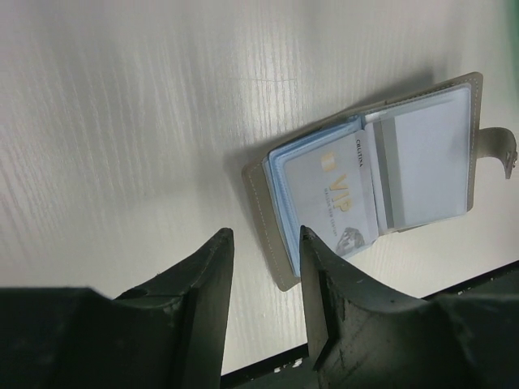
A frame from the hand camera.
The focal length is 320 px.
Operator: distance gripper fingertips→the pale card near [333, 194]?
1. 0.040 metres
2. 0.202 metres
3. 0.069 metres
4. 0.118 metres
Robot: 3
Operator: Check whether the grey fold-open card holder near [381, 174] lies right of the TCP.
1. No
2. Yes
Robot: 2
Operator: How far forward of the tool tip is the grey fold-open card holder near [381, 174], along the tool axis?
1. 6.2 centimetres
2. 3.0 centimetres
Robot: 1
